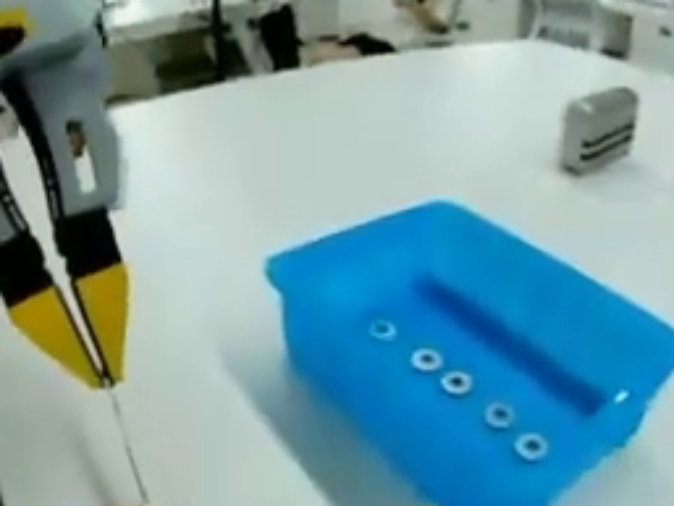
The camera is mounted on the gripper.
The distance separating the surface at 667,90 and the surface at 510,127 is roughly 18 in.
The distance separating the surface at 274,234 and the surface at 570,30 is roughly 113 in.
Between the surface at 510,127 and the surface at 255,360, the more distant from the lens is the surface at 510,127.
Relative to the camera, the surface at 567,284 sits at a depth of 10 in.
In this image, the depth of the surface at 570,30 is roughly 104 in.
The photo places the surface at 274,234 at a depth of 16 in.
